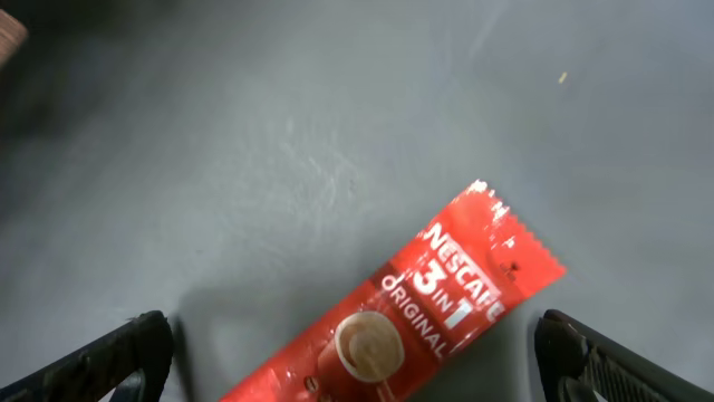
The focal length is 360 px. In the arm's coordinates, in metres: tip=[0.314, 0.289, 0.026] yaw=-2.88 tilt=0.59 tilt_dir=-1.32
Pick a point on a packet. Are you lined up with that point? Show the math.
Packet: pixel (474, 266)
Going straight down, the gripper lands at: (354, 329)
Error right in the image ≈ 0.032 m
Error up in the image ≈ 0.017 m
Image right, in the arm's axes = (cos(yaw), sin(yaw)) = (cos(-2.88), sin(-2.88)) = (-0.966, -0.259)
Image up, in the arm's axes = (-sin(yaw), cos(yaw)) = (0.259, -0.966)
Move = error right · image right + error up · image up = 0.032 · (-0.966, -0.259) + 0.017 · (0.259, -0.966) = (-0.027, -0.025) m
Goal = tip + move = (0.314, 0.289) + (-0.027, -0.025) = (0.287, 0.264) m
Length of the move = √((-0.027)² + (-0.025)²) = 0.037 m
Lined up (within 0.02 m)? 0.037 ≥ 0.02, so no
